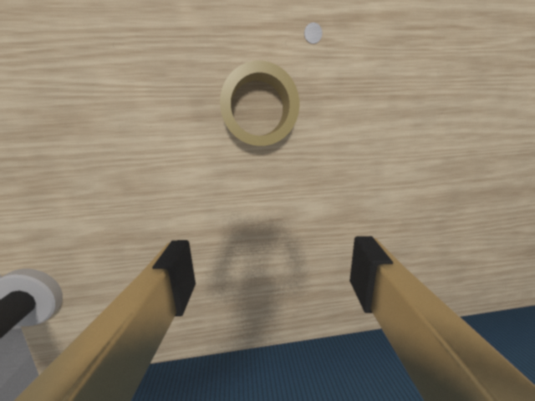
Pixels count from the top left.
[request] How far should the hand move laterally to line up with the coin at (313, 32)?
[reply] Right by 2.4 in
[request] is the surface at (64, 63) left of the jaws
[reply] Yes
[request] Please state the horizontal and vertical adjustment that aligns the gripper's axis with the surface at (430, 144).
[reply] Right by 10.6 in / up by 0.5 in
[request] Need the vertical delta between the gripper's pointing axis and the coin at (313, 32) in end-effector coordinates.
[reply] Up by 6.6 in
[request] Looking at the image, how far left or right of the fingertips is the surface at (229, 256)?
[reply] Left by 2.6 in
[request] tcp to the roll of tape at (271, 78) along the approach axis, how far
[reply] 10.1 in
